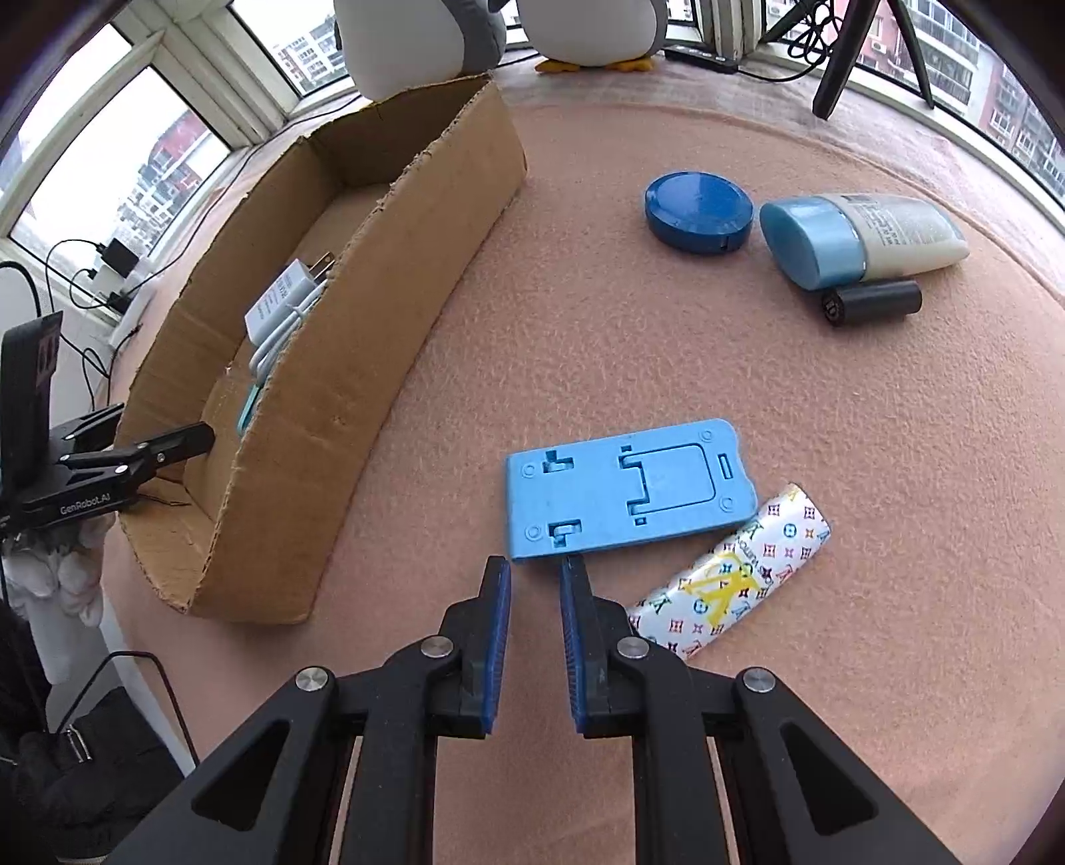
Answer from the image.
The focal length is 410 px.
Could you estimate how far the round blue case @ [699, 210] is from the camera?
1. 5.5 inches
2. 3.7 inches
1. 5.5 inches
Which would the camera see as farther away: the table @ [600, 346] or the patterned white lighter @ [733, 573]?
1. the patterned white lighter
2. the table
2. the table
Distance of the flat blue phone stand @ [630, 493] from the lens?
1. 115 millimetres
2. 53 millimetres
1. 115 millimetres
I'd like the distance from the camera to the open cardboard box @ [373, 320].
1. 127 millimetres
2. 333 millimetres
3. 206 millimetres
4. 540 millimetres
1. 127 millimetres
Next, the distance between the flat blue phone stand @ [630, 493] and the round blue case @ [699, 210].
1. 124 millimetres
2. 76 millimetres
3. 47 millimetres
1. 124 millimetres
